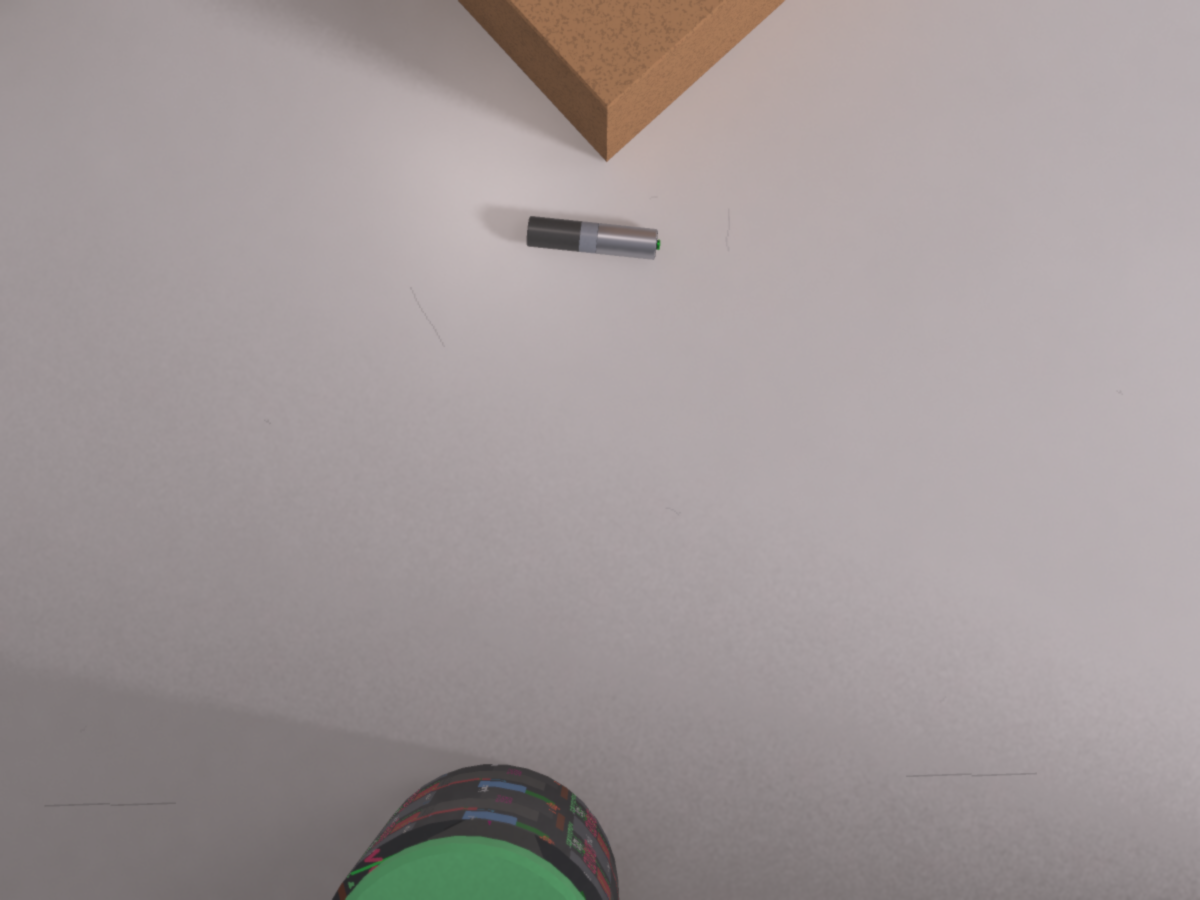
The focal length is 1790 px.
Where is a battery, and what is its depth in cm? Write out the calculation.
Pixel: (592, 237)
Opposite edges: (527, 230), (659, 244)
Size in the image = sqrt((659 - 527)**2 + (244 - 230)**2) = 133 px
Physical size ~ 4.5 cm
Distance = focal length * physical size / size in the image = 1790 * 4.5 / 133 = 60.6 cm
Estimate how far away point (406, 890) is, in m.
0.461
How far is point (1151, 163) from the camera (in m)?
0.615
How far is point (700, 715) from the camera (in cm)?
60.6
